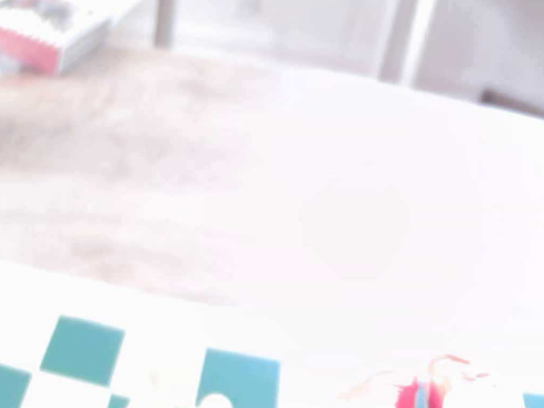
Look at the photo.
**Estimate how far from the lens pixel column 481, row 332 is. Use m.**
The depth is 0.329 m.

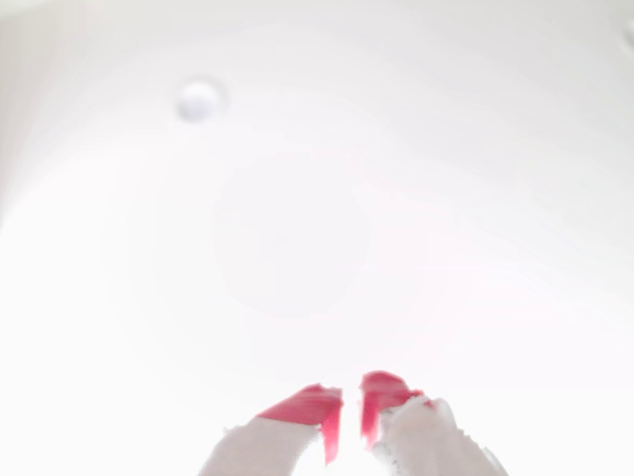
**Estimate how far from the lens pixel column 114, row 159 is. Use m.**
The depth is 0.358 m.

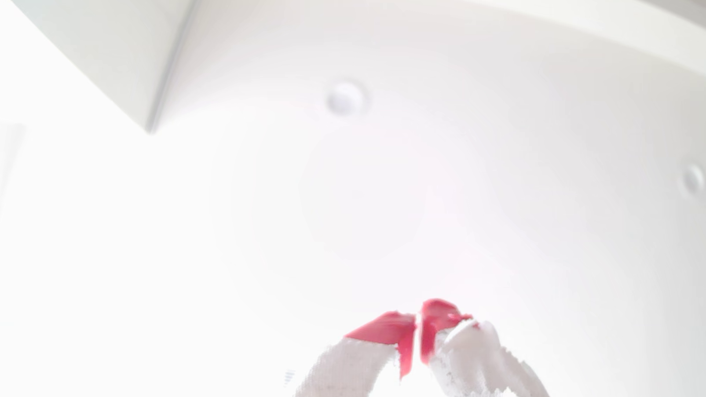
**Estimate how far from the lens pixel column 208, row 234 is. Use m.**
The depth is 0.367 m.

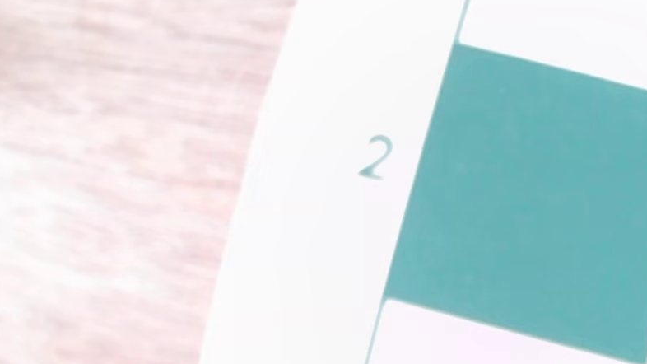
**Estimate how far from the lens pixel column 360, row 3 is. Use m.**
The depth is 0.141 m.

